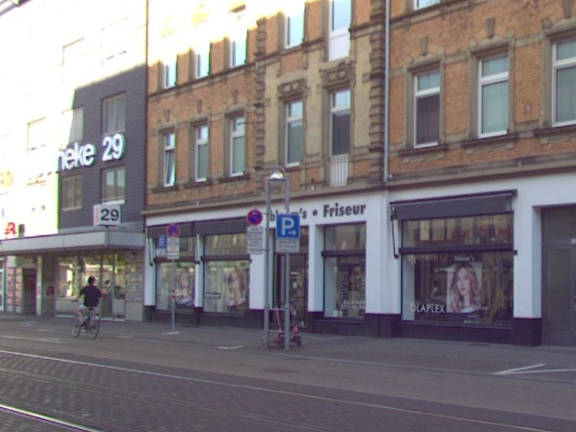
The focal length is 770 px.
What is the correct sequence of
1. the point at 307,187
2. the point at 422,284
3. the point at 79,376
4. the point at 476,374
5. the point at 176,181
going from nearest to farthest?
the point at 79,376 → the point at 476,374 → the point at 307,187 → the point at 422,284 → the point at 176,181

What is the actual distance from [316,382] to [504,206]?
8526 millimetres

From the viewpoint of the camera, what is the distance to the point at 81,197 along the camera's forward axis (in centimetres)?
3710

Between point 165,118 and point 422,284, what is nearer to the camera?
point 422,284

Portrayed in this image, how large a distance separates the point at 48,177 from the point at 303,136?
62.5 feet

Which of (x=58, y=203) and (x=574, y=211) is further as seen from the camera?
(x=58, y=203)

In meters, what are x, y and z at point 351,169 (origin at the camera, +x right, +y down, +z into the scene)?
(1.91, -1.36, 23.04)

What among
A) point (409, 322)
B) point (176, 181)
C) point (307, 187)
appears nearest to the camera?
point (409, 322)

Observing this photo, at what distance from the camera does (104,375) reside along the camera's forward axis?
41.7 ft

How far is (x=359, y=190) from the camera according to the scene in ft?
74.3

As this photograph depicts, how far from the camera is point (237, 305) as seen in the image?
2821 centimetres

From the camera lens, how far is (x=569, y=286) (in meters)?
17.6

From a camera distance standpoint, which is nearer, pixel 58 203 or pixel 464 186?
pixel 464 186

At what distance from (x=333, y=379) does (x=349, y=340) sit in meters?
8.53

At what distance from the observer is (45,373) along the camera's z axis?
1292cm

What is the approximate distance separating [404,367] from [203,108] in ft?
56.0

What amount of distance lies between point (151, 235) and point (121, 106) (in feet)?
20.1

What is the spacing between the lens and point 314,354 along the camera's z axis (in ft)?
59.6

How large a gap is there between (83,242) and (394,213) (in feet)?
52.5

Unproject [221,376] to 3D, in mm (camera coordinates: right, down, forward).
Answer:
(-1002, 2452, 12245)

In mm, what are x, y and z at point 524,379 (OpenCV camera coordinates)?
(4115, 2766, 12854)

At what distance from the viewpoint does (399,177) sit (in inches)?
854

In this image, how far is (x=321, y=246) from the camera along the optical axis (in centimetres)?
2431
